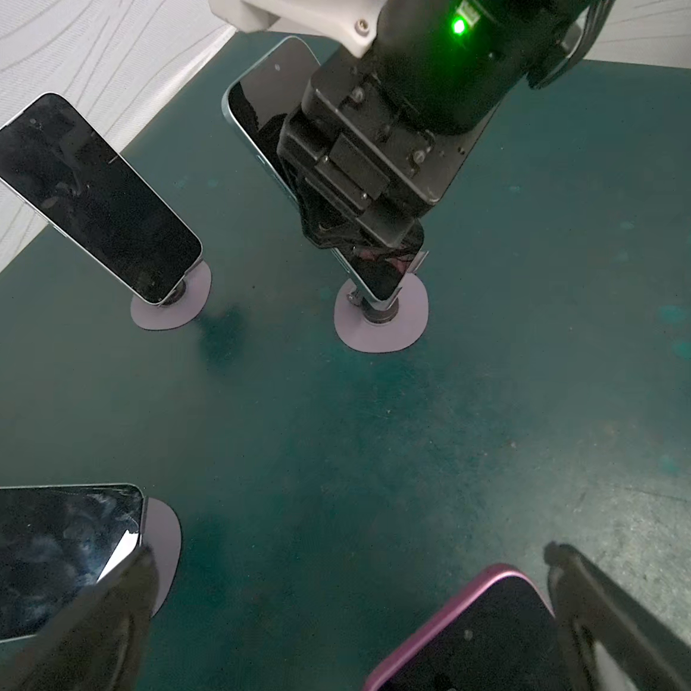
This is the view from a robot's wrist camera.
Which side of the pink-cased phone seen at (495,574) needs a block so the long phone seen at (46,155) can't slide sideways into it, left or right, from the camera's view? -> left
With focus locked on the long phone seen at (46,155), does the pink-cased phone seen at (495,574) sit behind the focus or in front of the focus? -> in front of the focus
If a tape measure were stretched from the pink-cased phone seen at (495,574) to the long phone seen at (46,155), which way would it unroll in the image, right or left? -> left
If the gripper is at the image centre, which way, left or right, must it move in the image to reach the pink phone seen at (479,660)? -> right
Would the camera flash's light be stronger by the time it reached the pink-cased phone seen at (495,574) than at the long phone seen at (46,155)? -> yes
